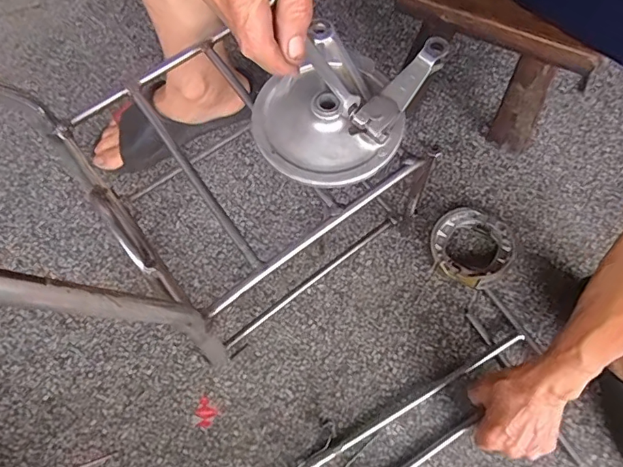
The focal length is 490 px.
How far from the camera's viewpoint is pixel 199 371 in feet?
1.903

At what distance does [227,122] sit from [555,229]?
1.552ft

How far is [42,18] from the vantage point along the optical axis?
793 mm

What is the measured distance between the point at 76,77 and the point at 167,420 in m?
0.525

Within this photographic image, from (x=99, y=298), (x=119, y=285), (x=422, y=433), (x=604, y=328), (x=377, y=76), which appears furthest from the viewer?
(x=119, y=285)

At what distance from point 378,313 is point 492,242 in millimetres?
173

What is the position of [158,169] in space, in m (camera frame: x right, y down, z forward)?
(-0.214, -0.090, 0.685)

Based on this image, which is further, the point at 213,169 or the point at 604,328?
the point at 213,169

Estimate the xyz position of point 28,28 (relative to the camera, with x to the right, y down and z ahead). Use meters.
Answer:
(-0.453, -0.328, 0.787)

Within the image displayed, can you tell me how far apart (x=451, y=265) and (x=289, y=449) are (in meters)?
0.285

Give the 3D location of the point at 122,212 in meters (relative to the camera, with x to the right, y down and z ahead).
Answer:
(-0.168, -0.019, 0.437)

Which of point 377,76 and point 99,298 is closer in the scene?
point 99,298

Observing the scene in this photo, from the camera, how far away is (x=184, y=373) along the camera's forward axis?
58.0cm

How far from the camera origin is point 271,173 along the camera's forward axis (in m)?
0.674

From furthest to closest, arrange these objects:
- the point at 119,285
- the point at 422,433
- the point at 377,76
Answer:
1. the point at 119,285
2. the point at 422,433
3. the point at 377,76

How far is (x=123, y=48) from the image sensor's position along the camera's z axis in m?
0.764

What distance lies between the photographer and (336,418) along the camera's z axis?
55.4cm

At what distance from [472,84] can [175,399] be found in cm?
59.6

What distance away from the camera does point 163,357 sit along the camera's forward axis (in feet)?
1.925

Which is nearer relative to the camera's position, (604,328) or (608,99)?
(604,328)

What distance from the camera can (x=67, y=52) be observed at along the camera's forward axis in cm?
76.6

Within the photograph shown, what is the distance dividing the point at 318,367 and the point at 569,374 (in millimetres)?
267

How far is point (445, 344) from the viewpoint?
584 millimetres
